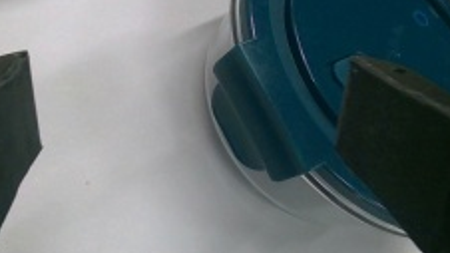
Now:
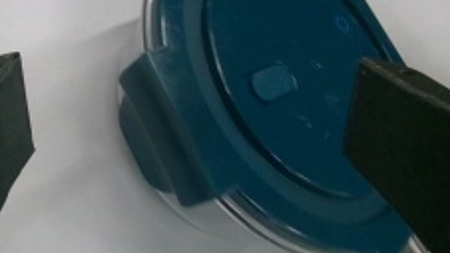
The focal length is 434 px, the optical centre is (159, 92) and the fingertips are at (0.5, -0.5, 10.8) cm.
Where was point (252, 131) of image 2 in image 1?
[336, 114]
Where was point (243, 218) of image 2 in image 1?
[330, 193]
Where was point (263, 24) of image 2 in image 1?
[343, 18]
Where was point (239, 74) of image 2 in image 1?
[322, 63]
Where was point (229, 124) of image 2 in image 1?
[315, 108]
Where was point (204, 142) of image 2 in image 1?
[293, 123]
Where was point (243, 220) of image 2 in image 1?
[330, 195]
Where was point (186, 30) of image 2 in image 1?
[272, 24]
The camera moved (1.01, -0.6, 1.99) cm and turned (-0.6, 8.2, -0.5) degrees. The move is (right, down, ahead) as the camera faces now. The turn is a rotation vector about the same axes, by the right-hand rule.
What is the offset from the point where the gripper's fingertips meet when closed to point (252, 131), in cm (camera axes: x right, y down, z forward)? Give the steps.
Same point in image 1: (336, 114)
Lens distortion: small
With the camera's turn undone = (336, 114) rotated by (0.6, -8.2, 0.5) degrees = (267, 110)
Shift in y = 110 - 131 = -21 px
Pixels from centre = 110 - 92 = 18 px
Depth = (focal length × move down - pixels from centre × move ahead) / shift = (434 × (-0.6) - 18 × 1.99) / (-21) = (-260.4 - 35.82) / (-21) = -296.22 / (-21) = 14.1 cm
Right of the camera = (x - centre x) × depth / focal length = (252 - 159) × 14.1 / 434 = 3.0 cm
Down from the camera = (y - centre y) × depth / focal length = (131 - 92) × 14.1 / 434 = 1.3 cm
Offset = (right, down, depth) - fingertips = (3.0, 1.3, 14.1) - (0.5, -0.5, 10.8) = (2.5, 1.8, 3.3) cm
Between the fingers? no
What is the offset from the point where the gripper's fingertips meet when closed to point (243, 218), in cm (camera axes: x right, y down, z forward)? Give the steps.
Same point in image 1: (330, 193)
Lens distortion: small
With the camera's turn undone = (330, 193) rotated by (0.6, -8.2, 0.5) degrees = (261, 185)
Shift in y = 185 - 218 = -33 px
Pixels from centre = 185 - 92 = 93 px
Depth = (focal length × move down - pixels from centre × move ahead) / shift = (434 × (-0.6) - 93 × 1.99) / (-33) = (-260.4 - 185.07) / (-33) = -445.47 / (-33) = 13.5 cm
Right of the camera = (x - centre x) × depth / focal length = (243 - 159) × 13.5 / 434 = 2.6 cm
Down from the camera = (y - centre y) × depth / focal length = (218 - 92) × 13.5 / 434 = 3.9 cm
Offset = (right, down, depth) - fingertips = (2.6, 3.9, 13.5) - (0.5, -0.5, 10.8) = (2.1, 4.4, 2.7) cm
Between the fingers? no
